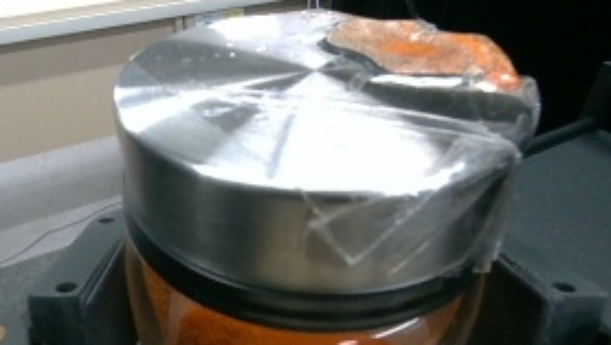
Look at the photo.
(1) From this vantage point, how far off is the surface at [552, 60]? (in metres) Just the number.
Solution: 1.082
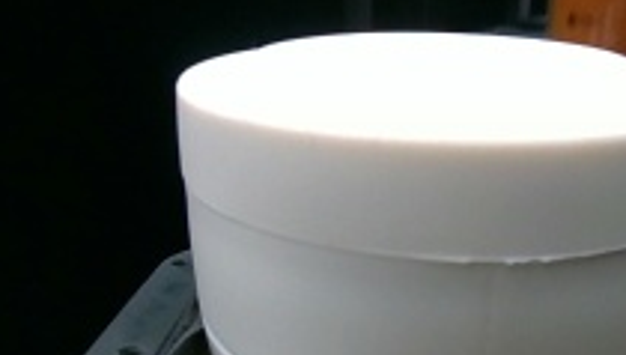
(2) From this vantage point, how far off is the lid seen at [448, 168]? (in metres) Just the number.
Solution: 0.049
